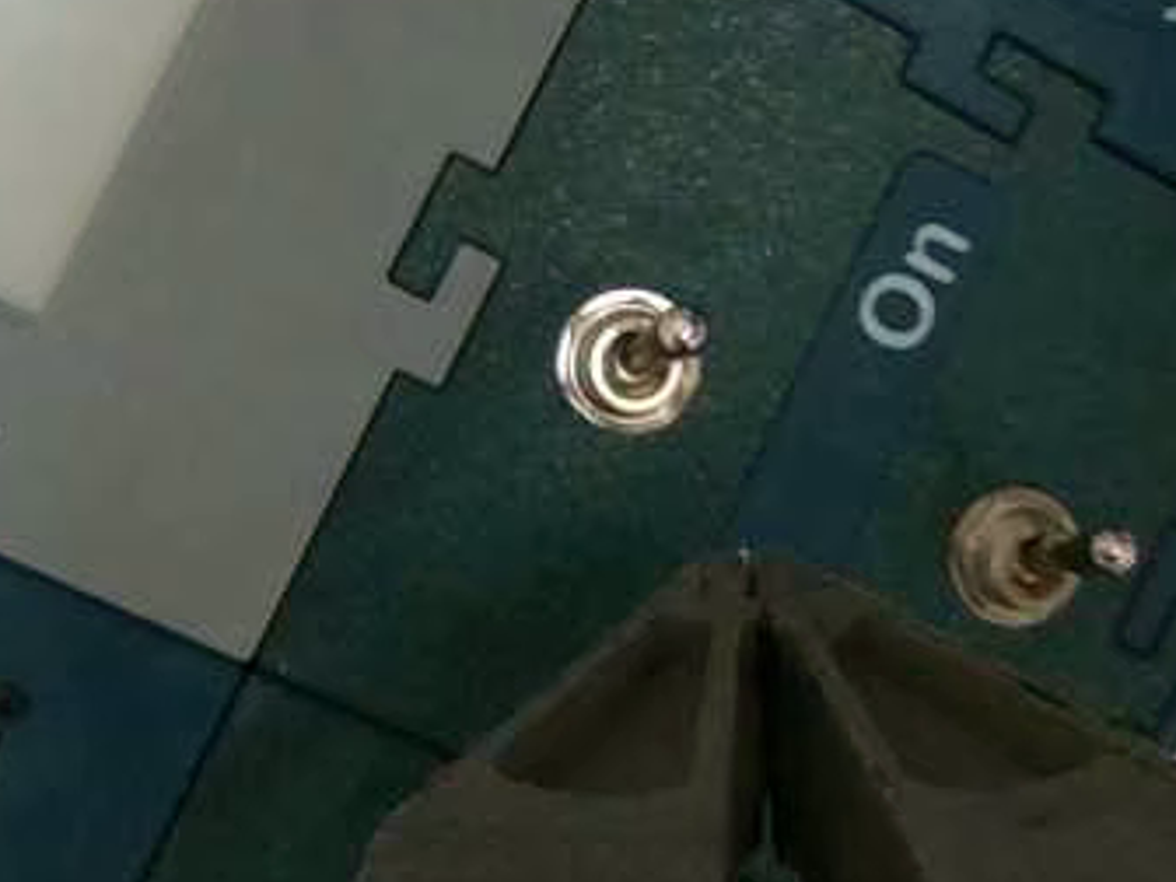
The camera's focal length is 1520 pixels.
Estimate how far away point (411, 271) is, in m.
0.171
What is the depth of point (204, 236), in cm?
16.7
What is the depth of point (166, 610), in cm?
16.8
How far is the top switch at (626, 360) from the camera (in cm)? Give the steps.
True size ≈ 1.7 cm
Edge pixels: (554, 360), (701, 360)
Apparent size = 701 - 554 = 147 px
Depth = focal length × true size / apparent size = 1520 × 1.7 / 147 = 17.6 cm
